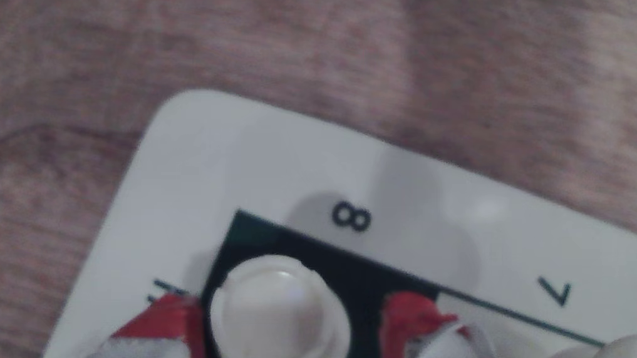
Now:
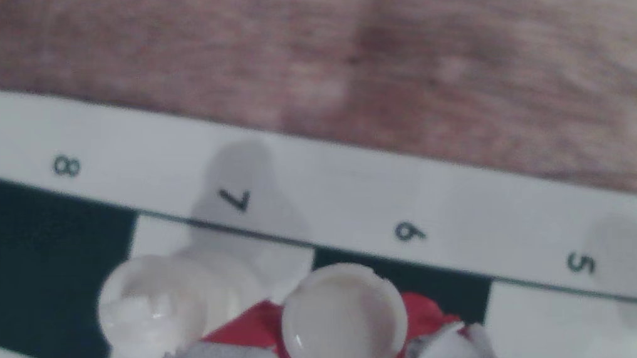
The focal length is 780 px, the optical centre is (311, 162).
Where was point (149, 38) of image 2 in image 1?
[467, 82]
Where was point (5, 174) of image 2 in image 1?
[259, 210]
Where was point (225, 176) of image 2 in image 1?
[547, 263]
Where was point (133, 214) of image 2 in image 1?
[432, 291]
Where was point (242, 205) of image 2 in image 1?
[562, 299]
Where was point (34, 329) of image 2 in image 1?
out of view
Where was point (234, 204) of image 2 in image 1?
[553, 296]
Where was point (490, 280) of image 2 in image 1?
out of view
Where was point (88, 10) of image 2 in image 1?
[392, 30]
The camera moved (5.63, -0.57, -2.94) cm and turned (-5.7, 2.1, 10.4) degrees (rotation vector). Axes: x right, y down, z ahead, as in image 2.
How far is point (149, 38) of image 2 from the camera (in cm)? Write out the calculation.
Match in image 1: (467, 82)
Lens distortion: small
Without the rotation = (467, 82) rotated by (5.7, -2.1, -10.4) degrees = (416, -21)
Parallax in x = 416 - 149 = 267 px
Pixels from centre = 416 - 311 = 105 px
Depth = (focal length * move right - pixels from centre * move ahead) / parallax = (780 * 5.63 - 105 * (-2.94)) / 267 = (4391.4 - (-308.7)) / 267 = 4700.1 / 267 = 17.6 cm
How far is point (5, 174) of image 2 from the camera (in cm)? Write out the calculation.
Match in image 1: (259, 210)
Lens distortion: too large to triangulate
Depth by eye: about 16.5 cm
